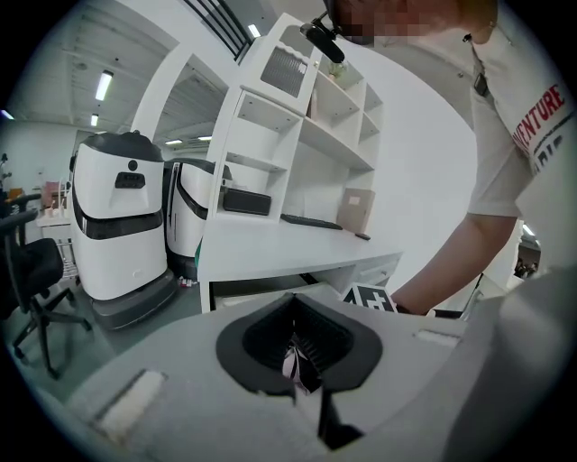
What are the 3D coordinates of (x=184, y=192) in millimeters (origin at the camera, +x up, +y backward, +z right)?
(301, -936, -863)

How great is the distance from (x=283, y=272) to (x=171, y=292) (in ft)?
3.414

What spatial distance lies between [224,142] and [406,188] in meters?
1.056

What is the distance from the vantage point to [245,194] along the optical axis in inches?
22.93

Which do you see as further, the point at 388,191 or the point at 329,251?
the point at 388,191

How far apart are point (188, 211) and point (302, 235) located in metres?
0.975

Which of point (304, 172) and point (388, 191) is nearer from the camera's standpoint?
point (388, 191)

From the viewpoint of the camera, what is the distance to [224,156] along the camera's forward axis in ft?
1.403

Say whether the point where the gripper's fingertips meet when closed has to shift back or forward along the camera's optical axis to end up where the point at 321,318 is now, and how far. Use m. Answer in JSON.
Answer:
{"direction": "back", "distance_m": 0.035}

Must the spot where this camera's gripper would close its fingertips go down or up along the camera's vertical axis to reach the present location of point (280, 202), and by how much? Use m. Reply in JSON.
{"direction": "up", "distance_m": 0.173}

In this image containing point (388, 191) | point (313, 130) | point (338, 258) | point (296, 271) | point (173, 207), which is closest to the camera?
point (296, 271)

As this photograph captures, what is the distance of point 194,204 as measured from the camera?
960mm

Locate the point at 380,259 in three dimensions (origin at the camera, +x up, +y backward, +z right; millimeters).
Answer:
(-130, -520, 390)

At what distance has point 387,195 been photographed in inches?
32.72

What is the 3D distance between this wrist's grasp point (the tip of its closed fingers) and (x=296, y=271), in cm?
17.9

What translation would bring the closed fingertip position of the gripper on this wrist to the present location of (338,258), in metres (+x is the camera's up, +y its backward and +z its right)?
(-0.034, -0.280, 0.138)

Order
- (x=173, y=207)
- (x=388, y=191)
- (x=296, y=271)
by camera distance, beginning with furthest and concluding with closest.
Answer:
(x=173, y=207), (x=388, y=191), (x=296, y=271)

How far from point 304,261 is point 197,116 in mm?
4228

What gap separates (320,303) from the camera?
0.090 metres

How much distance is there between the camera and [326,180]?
43.66 inches

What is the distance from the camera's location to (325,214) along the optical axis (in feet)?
3.362

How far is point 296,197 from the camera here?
1127mm

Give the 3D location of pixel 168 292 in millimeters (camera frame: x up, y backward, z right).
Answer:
(-444, -713, -849)

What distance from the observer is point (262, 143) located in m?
1.220

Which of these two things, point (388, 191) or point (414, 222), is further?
point (388, 191)

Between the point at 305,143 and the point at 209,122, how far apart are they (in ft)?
11.865

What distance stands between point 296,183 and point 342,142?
1.692 ft
